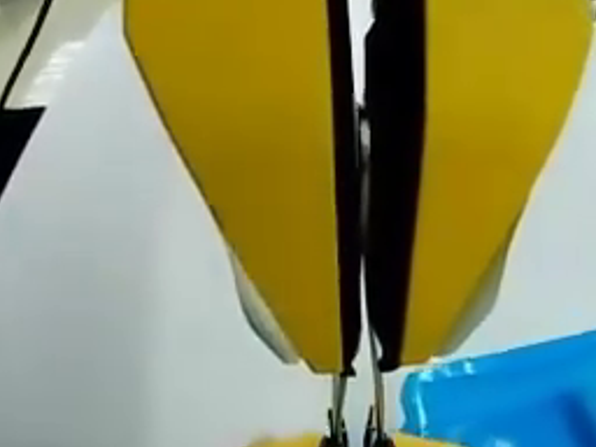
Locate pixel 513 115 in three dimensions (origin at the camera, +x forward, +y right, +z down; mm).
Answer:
(50, 24, -12)

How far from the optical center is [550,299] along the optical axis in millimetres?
281

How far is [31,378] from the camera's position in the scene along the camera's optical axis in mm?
232

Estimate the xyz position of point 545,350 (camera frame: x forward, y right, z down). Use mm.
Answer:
(194, 109, 58)

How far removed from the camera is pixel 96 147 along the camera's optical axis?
38.8 centimetres

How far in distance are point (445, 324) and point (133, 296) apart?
24.9 cm

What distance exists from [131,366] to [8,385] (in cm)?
7.5

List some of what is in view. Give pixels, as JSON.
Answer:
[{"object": "slim metal tweezers", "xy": [373, 396]}]

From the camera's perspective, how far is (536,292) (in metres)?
0.29

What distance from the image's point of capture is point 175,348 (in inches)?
9.98

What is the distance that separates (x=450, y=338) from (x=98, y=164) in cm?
36.4

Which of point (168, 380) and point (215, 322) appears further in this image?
point (215, 322)

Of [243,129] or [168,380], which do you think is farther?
[168,380]

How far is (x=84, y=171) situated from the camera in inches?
14.36

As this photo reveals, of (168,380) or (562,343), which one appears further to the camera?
(168,380)

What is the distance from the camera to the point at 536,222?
13.18 inches

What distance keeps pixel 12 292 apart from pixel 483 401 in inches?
10.94

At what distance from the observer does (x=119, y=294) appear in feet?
0.91
